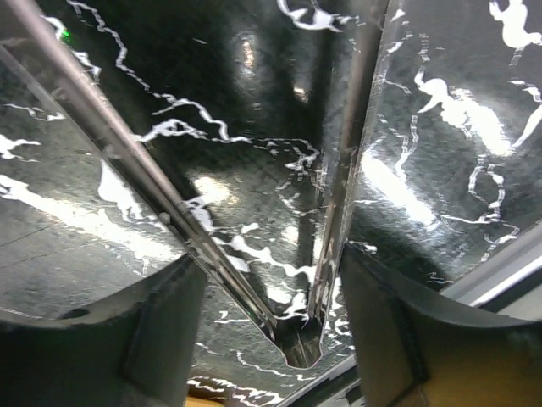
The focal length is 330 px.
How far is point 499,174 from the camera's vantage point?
167 mm

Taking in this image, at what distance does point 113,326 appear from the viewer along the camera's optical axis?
0.066 meters

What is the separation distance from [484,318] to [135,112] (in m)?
0.110

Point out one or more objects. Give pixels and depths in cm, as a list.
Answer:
- tabletop [254,85]: 11.0 cm

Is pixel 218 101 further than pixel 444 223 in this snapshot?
No

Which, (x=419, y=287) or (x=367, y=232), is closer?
(x=419, y=287)

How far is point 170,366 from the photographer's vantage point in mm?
102

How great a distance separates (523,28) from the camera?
4.75 inches

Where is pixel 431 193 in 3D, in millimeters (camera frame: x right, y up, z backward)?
(78, 7, -163)

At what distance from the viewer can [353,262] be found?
124 millimetres

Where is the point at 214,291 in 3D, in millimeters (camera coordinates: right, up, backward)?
(-31, -43, -170)

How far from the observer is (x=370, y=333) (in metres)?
0.102

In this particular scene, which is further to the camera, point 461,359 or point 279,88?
point 279,88

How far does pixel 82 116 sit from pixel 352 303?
0.113 meters

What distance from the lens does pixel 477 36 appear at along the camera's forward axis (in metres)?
0.118

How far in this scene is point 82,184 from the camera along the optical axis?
11.8cm

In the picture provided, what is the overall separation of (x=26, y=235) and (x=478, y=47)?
0.601 feet

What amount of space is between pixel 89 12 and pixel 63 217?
73 millimetres
